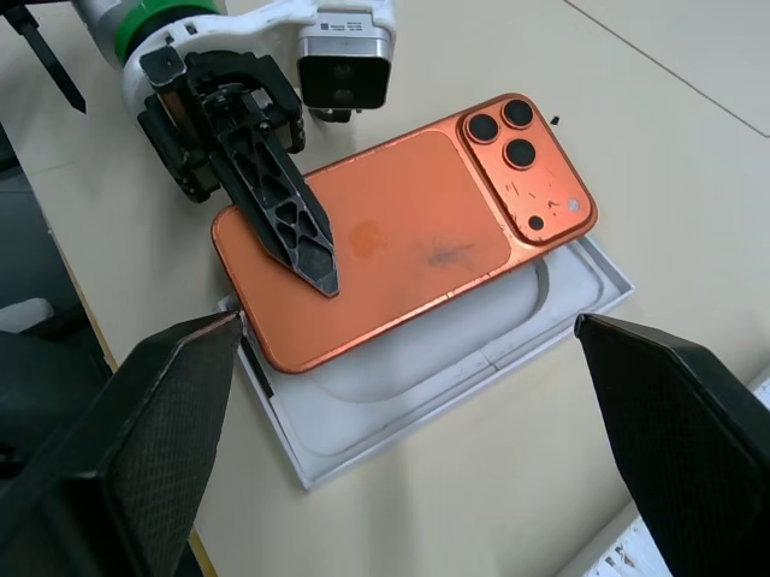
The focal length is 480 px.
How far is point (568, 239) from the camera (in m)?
0.212
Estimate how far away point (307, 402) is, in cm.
21.7
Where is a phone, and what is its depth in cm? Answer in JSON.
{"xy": [445, 207], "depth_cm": 20.9}
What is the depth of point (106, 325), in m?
0.228
